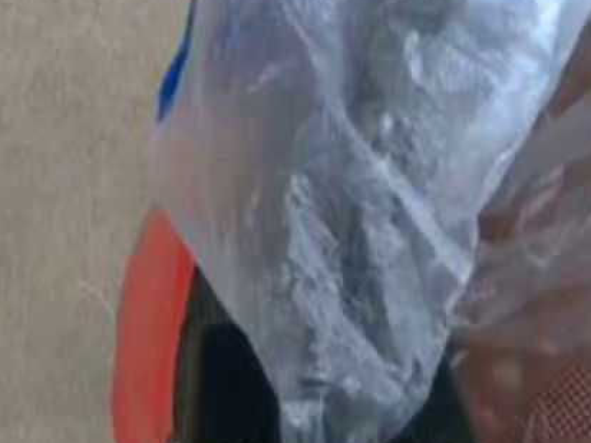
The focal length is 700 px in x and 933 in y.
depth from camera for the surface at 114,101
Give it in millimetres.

It's roughly 437 mm from the lens.

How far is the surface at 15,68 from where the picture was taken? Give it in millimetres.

About 418 mm from the camera.

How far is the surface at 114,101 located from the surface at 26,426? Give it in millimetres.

159 mm or so.

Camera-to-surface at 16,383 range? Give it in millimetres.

Approximately 402 mm.

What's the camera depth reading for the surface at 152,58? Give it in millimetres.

Maybe 448 mm.

